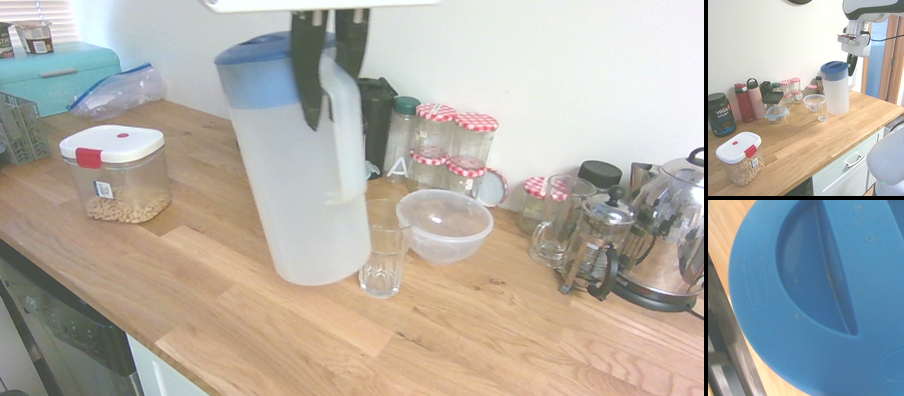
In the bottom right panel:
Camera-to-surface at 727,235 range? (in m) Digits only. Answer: 0.474
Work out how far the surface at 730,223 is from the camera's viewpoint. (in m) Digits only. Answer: 0.478
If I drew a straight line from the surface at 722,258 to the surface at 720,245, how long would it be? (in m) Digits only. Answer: 0.027
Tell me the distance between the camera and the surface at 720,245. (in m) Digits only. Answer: 0.470
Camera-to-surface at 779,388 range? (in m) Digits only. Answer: 0.436
